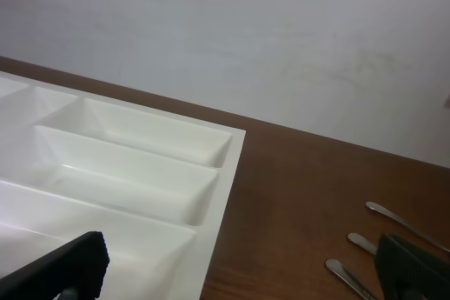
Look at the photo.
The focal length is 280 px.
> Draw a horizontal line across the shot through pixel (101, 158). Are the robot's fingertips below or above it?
below
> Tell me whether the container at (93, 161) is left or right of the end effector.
left
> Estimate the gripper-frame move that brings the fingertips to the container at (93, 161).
left by 18.7 cm / down by 10.0 cm / forward by 24.4 cm
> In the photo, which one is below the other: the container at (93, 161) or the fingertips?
the fingertips
